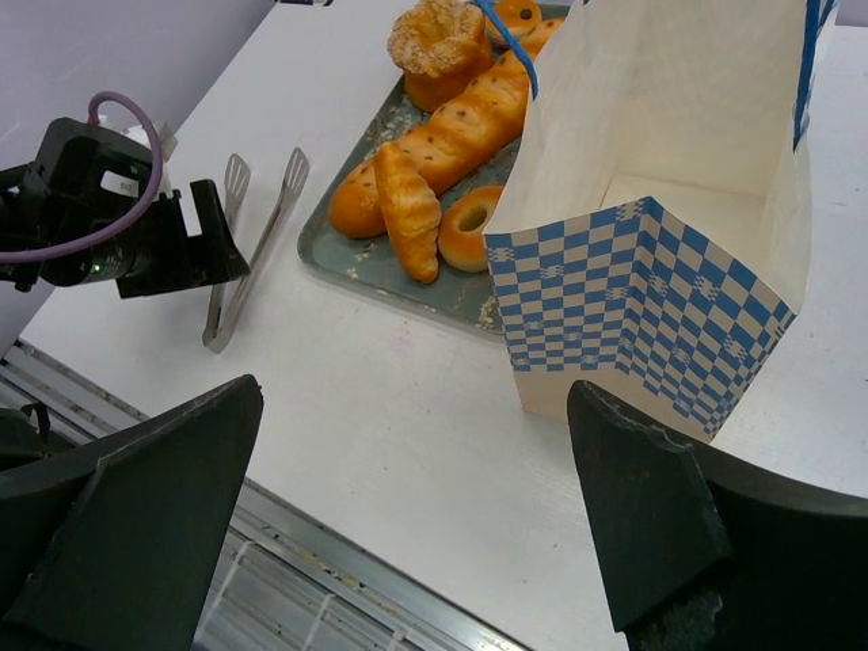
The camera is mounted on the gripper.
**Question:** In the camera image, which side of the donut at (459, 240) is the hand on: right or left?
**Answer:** left

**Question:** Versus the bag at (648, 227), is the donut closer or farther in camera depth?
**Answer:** farther

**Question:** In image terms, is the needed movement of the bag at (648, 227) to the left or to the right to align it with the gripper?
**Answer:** left

